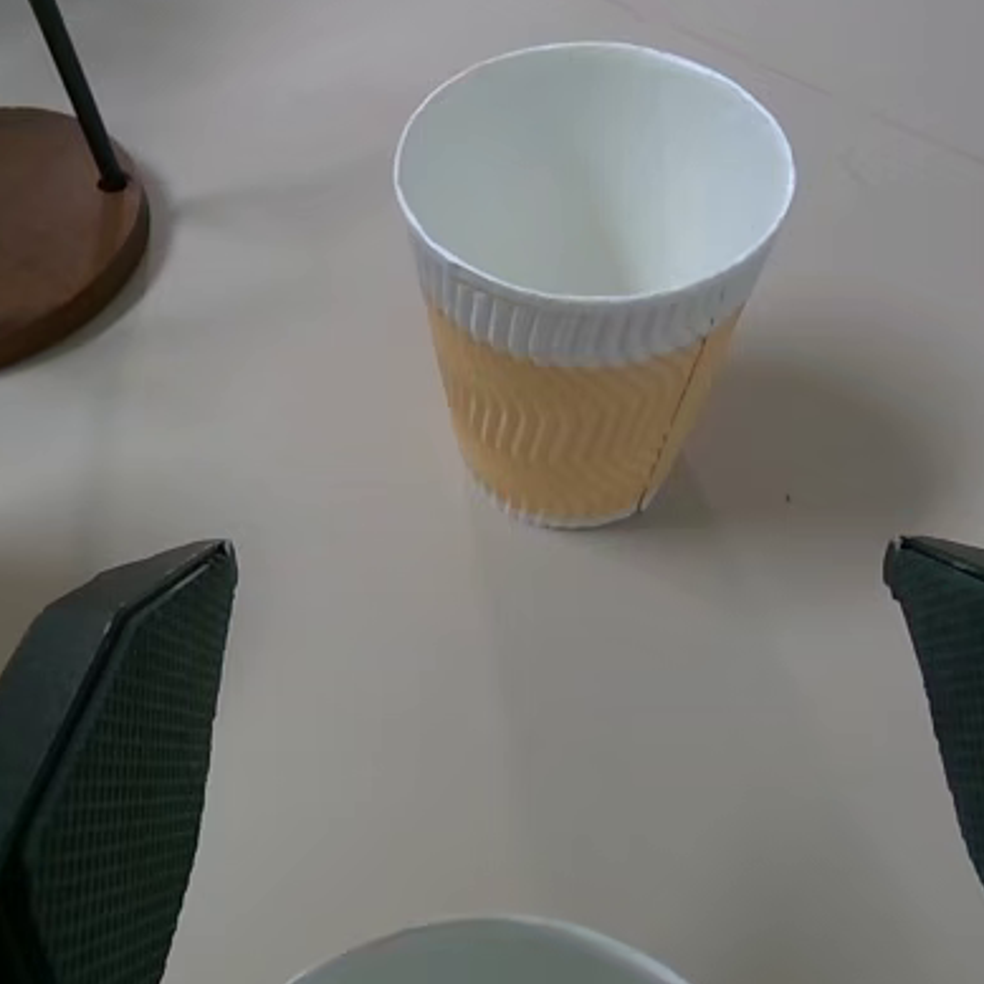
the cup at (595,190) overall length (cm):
9.5
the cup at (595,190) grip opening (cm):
6.7
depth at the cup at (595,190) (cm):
21.8
